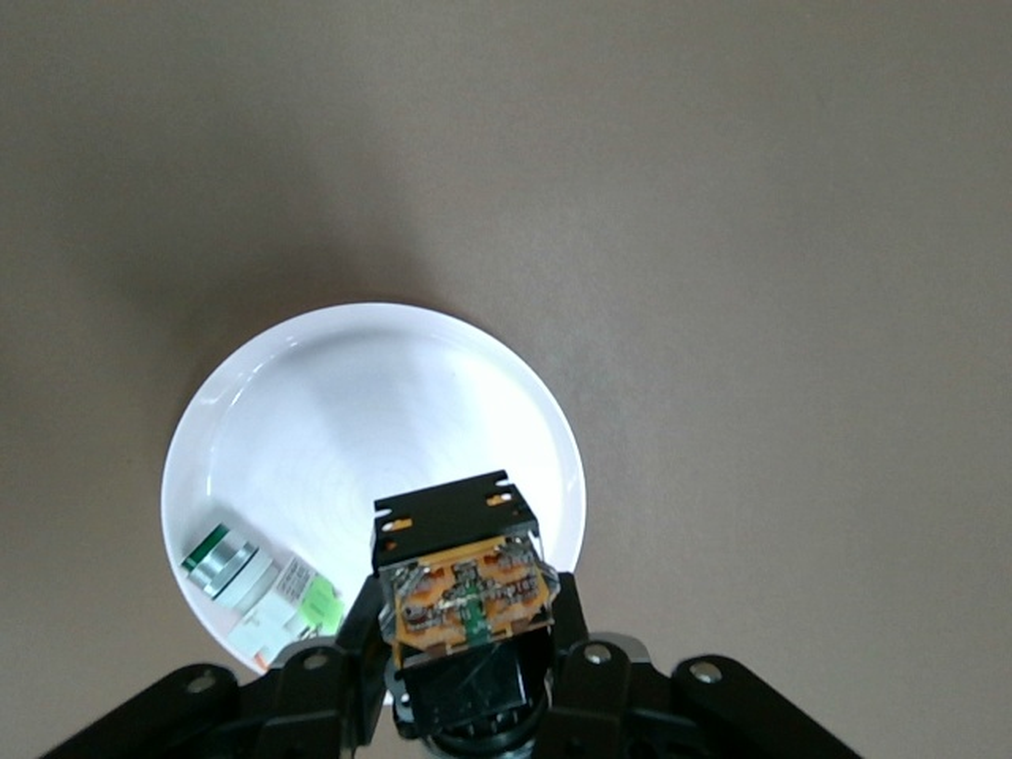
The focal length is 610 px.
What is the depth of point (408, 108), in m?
0.260
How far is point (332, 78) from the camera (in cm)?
25.5
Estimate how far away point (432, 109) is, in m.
0.262
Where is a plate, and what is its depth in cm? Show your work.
Location: (356, 404)
Endpoints: (162, 529), (557, 404)
Size in pixels = sqrt((557 - 162)**2 + (529 - 404)**2) = 414 px
Physical size ~ 17.8 cm
Depth = focal length * physical size / size in pixels = 610 * 17.8 / 414 = 26.2 cm
